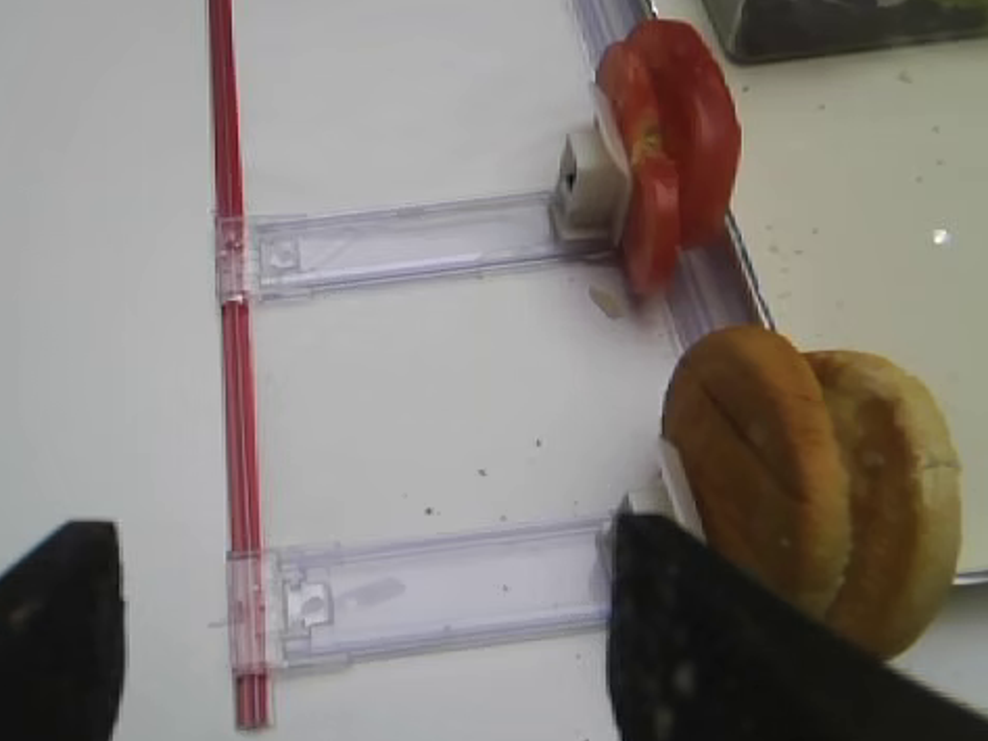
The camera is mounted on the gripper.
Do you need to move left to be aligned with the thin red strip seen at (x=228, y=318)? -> Yep
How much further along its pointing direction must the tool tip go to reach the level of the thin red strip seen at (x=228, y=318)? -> 0.263 meters
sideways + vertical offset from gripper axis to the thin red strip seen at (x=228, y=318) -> 0.048 meters to the left, 0.059 meters down
